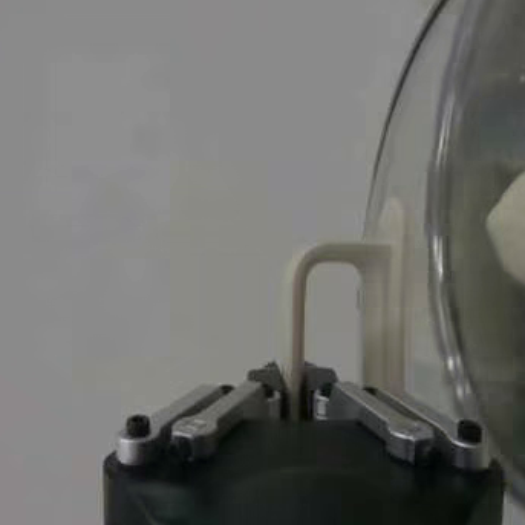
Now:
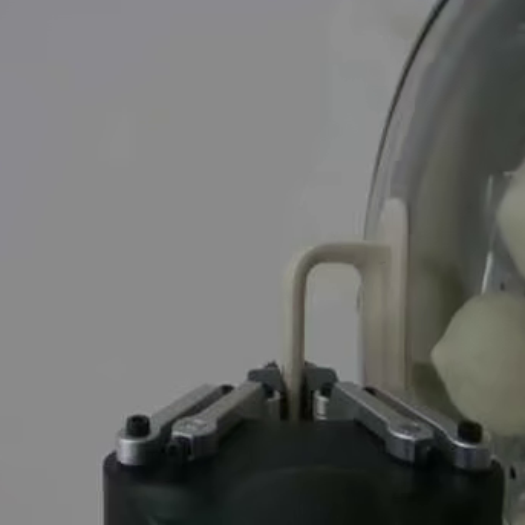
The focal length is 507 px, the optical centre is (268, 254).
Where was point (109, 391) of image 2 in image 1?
[171, 332]
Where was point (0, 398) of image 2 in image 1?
[70, 340]
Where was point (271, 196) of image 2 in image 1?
[320, 156]
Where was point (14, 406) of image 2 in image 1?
[83, 347]
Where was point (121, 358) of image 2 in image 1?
[182, 303]
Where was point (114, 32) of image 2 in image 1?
[174, 16]
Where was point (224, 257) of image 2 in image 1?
[277, 211]
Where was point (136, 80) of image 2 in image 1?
[195, 56]
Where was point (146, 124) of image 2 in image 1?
[204, 94]
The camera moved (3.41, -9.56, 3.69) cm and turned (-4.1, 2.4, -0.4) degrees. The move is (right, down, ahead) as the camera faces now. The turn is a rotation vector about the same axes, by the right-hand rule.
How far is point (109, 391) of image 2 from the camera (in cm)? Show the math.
In image 1: (171, 332)
Lens distortion: small
Corrected for the turn = (171, 332) rotated by (4.1, -2.4, 0.4) degrees = (149, 295)
Shift in y = 295 - 391 = -96 px
Pixels from centre = 295 - 254 = 41 px
Depth = (focal length × move down - pixels from centre × move ahead) / shift = (507 × (-9.56) - 41 × 3.69) / (-96) = (-4846.92 - 151.29) / (-96) = -4998.21 / (-96) = 52.1 cm
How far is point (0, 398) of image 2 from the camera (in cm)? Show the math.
In image 1: (70, 340)
Lens distortion: small
Corrected for the turn = (70, 340) rotated by (4.1, -2.4, 0.4) degrees = (47, 303)
Shift in y = 303 - 398 = -95 px
Pixels from centre = 303 - 254 = 49 px
Depth = (focal length × move down - pixels from centre × move ahead) / shift = (507 × (-9.56) - 49 × 3.69) / (-95) = (-4846.92 - 180.81) / (-95) = -5027.73 / (-95) = 52.9 cm
